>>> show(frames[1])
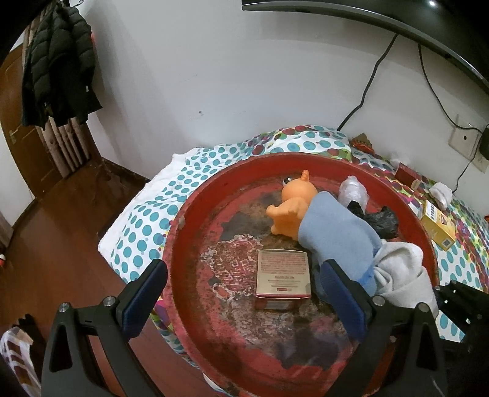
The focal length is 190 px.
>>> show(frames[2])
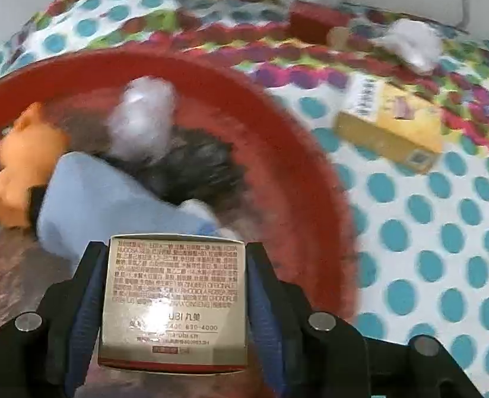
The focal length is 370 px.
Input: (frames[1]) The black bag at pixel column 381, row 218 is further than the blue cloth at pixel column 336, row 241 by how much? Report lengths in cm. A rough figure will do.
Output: 4
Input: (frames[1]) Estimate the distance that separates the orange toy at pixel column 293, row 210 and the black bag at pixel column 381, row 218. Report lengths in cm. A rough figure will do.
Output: 11
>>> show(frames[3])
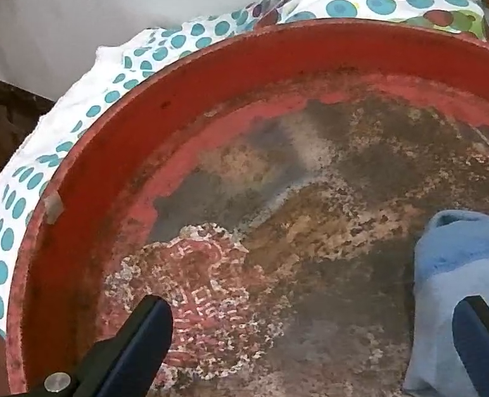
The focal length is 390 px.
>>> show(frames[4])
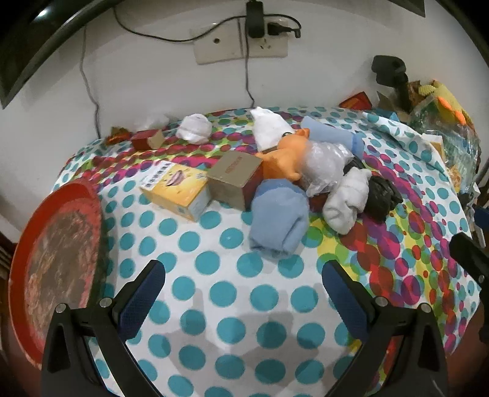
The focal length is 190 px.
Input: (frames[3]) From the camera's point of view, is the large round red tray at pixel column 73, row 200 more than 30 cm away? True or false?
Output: false
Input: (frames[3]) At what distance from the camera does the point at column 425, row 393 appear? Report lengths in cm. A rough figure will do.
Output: 12
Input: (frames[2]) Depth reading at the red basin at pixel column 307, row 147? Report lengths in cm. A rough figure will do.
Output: 23
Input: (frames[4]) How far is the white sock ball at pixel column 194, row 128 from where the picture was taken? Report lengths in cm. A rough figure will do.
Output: 27
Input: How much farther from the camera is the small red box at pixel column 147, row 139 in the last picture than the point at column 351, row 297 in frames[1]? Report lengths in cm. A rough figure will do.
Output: 22
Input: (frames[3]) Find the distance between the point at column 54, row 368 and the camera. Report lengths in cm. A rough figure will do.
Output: 14
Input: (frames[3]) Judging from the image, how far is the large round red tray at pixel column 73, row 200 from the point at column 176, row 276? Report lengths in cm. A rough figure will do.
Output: 6
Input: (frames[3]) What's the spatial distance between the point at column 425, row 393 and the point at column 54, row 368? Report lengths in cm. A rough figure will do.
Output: 15
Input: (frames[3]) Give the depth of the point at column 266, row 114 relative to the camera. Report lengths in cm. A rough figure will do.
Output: 24
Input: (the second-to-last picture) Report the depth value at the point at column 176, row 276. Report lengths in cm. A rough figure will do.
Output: 18
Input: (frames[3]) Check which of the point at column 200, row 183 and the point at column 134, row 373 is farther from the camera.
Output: point at column 200, row 183
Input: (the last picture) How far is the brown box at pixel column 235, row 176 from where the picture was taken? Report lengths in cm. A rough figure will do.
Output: 18
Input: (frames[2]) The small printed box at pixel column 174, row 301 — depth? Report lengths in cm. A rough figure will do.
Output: 10
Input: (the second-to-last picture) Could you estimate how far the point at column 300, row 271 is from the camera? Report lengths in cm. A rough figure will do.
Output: 17
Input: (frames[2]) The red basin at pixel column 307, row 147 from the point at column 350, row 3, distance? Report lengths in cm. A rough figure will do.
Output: 27
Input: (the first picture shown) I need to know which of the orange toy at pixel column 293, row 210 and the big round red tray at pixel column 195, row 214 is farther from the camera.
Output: big round red tray
